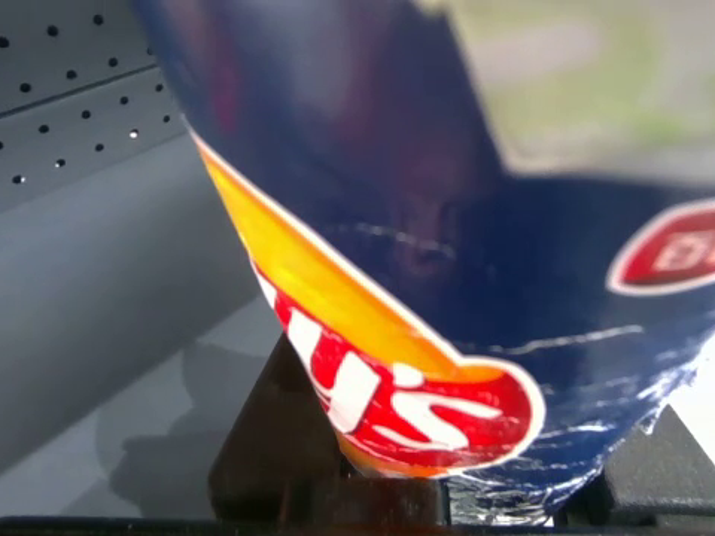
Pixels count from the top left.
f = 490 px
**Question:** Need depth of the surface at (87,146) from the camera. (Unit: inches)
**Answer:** ~12.8 inches

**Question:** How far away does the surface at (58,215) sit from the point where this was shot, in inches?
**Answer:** ~12.0 inches

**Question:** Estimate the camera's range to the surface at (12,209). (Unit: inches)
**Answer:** ~11.9 inches

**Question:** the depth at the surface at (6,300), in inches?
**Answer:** ~10.1 inches

